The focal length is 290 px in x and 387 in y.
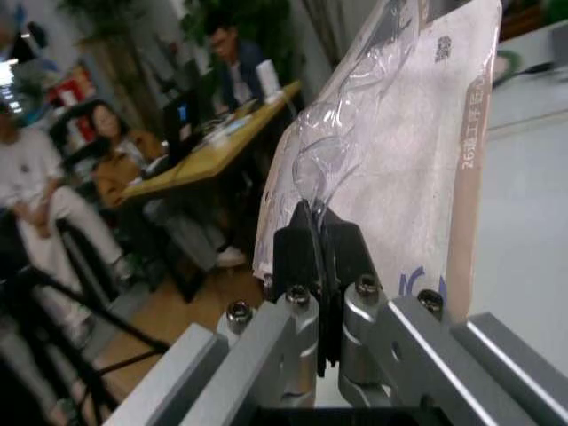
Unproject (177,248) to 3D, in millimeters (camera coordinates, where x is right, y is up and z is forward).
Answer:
(-840, -217, 2302)

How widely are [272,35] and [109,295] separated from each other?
2276 mm

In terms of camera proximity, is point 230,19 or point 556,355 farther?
point 230,19

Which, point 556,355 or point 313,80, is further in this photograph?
point 313,80

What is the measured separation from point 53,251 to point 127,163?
3.060 feet

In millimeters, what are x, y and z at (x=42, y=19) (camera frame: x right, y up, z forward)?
(-2319, 1398, 2760)

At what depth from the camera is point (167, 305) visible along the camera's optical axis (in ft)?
7.195

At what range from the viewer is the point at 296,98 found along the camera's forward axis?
170.8cm

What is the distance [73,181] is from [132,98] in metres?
0.944

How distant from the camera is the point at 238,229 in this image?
131.3 cm

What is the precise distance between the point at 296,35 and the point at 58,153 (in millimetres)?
2317

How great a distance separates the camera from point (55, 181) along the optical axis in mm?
2444

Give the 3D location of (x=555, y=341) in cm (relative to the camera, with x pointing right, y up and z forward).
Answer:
(22.0, -7.8, 22.9)

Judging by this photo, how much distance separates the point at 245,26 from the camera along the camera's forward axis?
232.2 cm

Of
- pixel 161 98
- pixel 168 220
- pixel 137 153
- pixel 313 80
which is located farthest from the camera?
pixel 161 98

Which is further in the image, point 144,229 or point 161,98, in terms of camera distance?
point 161,98

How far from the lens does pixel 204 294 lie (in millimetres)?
2095

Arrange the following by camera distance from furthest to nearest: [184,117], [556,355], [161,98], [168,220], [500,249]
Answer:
1. [161,98]
2. [168,220]
3. [184,117]
4. [500,249]
5. [556,355]

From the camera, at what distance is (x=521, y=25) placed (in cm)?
165.3

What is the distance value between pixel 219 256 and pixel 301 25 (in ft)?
5.956

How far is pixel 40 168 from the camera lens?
2406 millimetres

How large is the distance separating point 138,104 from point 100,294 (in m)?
1.597

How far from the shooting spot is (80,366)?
0.805 metres
